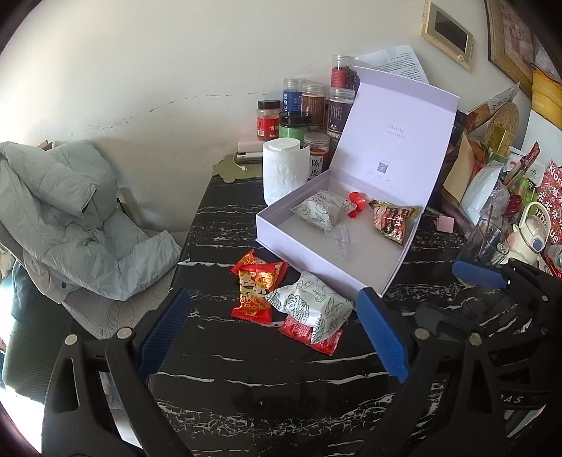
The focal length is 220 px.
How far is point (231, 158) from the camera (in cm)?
61.9
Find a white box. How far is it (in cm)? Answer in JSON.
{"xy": [399, 126], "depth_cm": 34.9}
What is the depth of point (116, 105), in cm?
49.0
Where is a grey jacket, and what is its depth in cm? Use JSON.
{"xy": [106, 256], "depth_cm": 53.5}
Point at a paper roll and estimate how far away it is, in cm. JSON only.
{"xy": [285, 162], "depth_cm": 36.8}
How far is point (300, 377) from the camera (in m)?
0.21
